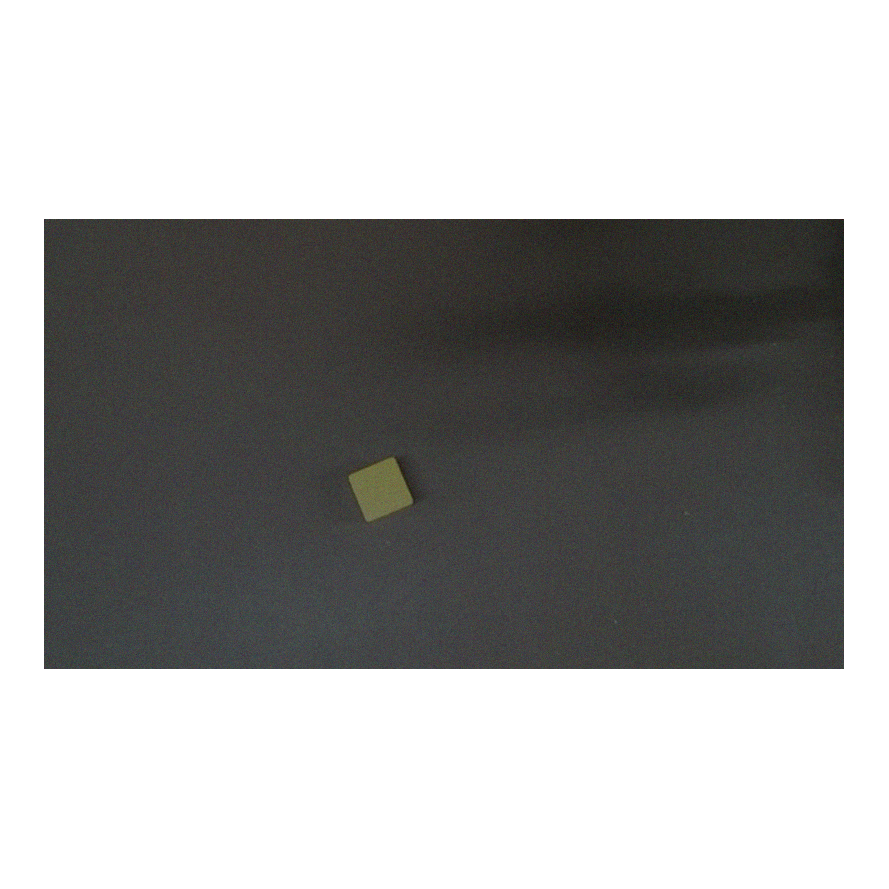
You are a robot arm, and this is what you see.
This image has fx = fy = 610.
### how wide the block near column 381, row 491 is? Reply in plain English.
Close to 0.056 m.

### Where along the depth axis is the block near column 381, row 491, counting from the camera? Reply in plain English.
Close to 0.608 m.

